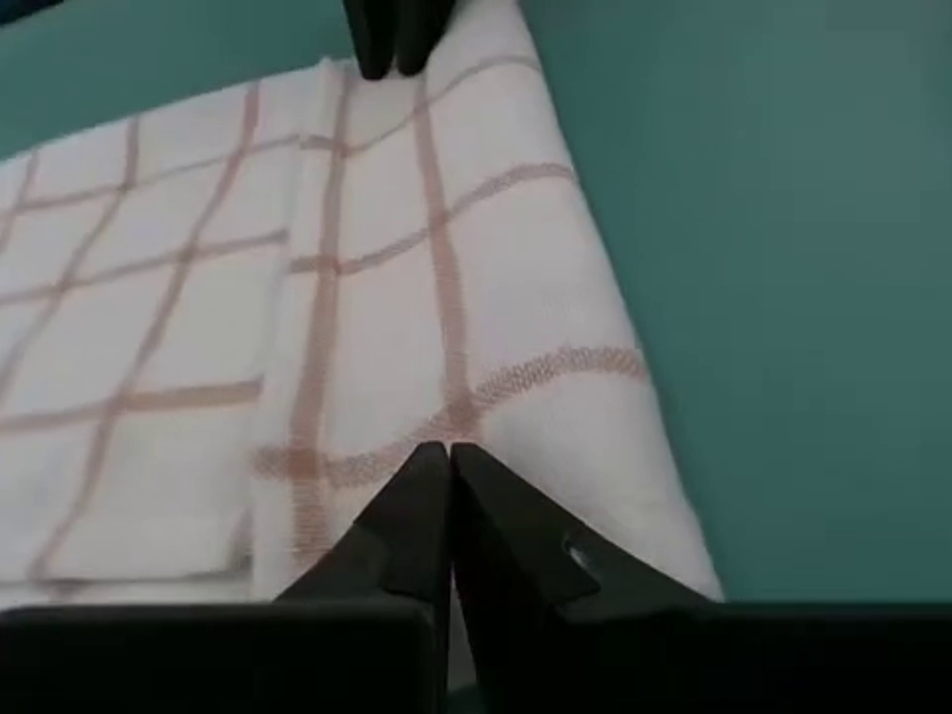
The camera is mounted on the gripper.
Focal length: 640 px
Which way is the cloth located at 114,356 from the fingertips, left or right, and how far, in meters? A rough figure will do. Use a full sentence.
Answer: The arm's lateral step to align the jaws with the cloth located at 114,356 is 0.09 m left.
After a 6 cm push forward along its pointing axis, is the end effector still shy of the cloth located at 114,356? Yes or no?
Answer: yes
